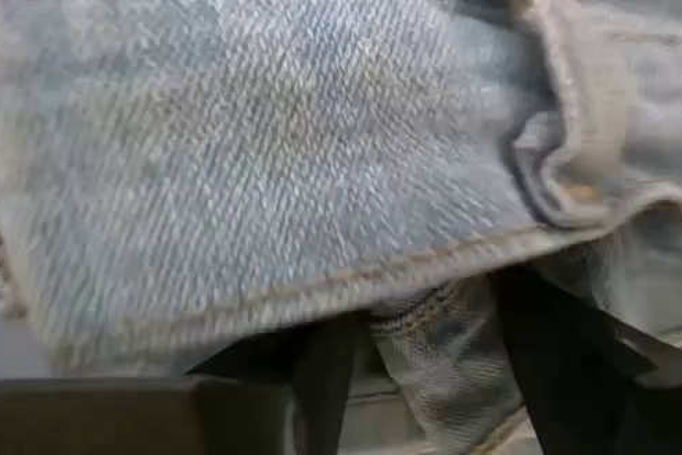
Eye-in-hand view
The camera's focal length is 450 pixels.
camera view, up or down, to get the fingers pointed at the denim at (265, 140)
up
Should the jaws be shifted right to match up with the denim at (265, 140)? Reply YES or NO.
NO
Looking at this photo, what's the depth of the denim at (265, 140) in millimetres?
70 mm
